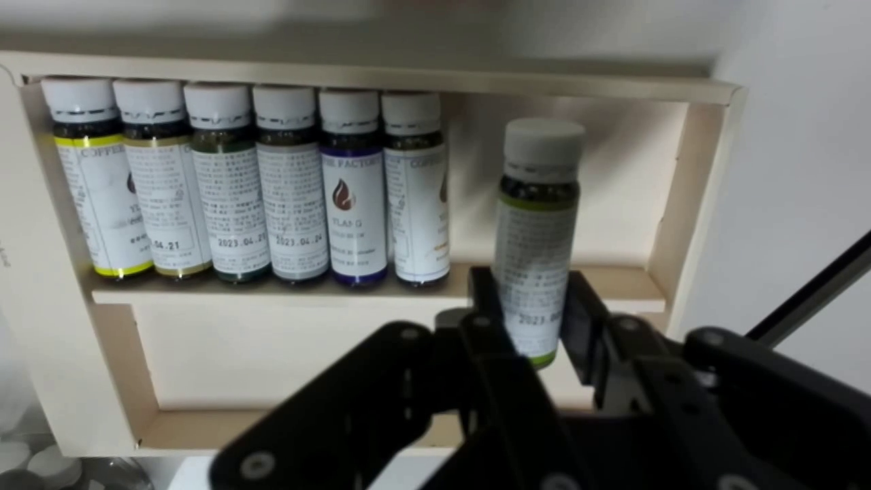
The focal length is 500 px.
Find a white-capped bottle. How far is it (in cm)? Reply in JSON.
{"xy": [416, 155], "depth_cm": 18.4}
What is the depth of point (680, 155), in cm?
20.7
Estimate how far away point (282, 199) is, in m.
0.191
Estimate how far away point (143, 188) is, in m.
0.188
